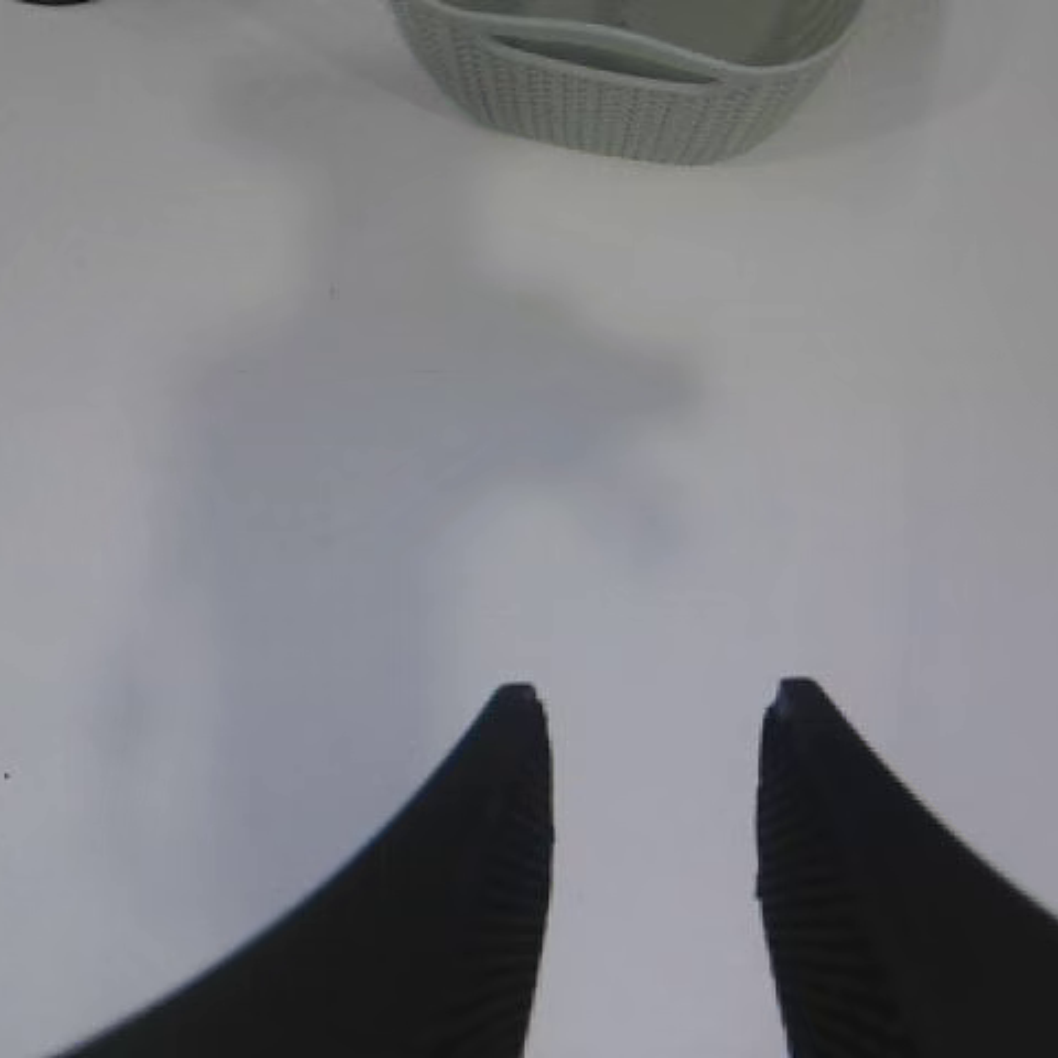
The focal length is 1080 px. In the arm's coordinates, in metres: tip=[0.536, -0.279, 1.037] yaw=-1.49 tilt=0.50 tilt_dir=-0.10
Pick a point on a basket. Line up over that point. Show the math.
Basket: at (684, 82)
Spot straight below the gripper: (568, 614)
Offset right in the picture ≈ 0.033 m
Offset up in the picture ≈ 0.160 m
Picture right, in the arm's axes = (cos(yaw), sin(yaw)) = (cos(-1.49), sin(-1.49)) = (0.081, -0.997)
Picture up, in the arm's axes = (-sin(yaw), cos(yaw)) = (0.997, 0.081)
Move = offset right · picture right + offset up · picture up = 0.033 · (0.081, -0.997) + 0.160 · (0.997, 0.081) = (0.162, -0.020) m
Target = tip + move = (0.536, -0.279) + (0.162, -0.020) = (0.698, -0.299) m
Distance to move = √(0.162² + (-0.020)²) = 0.163 m
Lined up before moving (within 0.02 m)? 0.163 ≥ 0.02, so no
